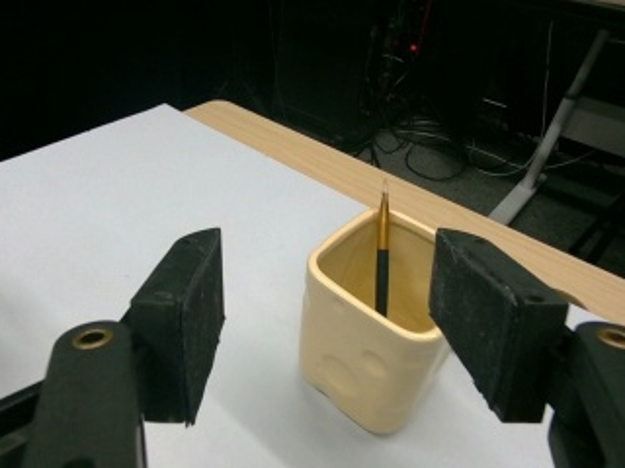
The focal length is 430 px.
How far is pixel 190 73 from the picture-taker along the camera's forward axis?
5.203 ft

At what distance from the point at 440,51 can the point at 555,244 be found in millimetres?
908

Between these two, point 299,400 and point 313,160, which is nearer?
point 299,400

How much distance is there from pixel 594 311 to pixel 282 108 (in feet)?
4.79

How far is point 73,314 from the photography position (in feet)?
1.05

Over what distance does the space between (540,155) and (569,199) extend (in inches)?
9.92

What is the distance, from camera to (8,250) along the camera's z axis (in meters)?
0.36

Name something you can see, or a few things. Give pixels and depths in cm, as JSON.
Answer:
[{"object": "cup", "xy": [368, 351], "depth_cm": 22.0}]

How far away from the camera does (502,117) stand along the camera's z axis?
1939 mm

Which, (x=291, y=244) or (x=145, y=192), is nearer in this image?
(x=291, y=244)

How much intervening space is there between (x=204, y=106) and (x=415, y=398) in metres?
0.55

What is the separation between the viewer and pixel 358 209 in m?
0.45

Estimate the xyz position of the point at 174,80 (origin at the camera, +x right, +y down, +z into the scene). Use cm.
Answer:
(-50.4, -56.1, 152.5)

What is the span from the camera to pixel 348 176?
53.0cm

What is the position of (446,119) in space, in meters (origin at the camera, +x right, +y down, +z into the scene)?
(0.561, -0.481, 1.812)

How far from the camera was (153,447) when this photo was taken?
0.827 feet

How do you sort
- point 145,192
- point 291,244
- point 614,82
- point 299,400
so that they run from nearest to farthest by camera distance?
point 299,400
point 291,244
point 145,192
point 614,82

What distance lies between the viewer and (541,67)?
1.69 m
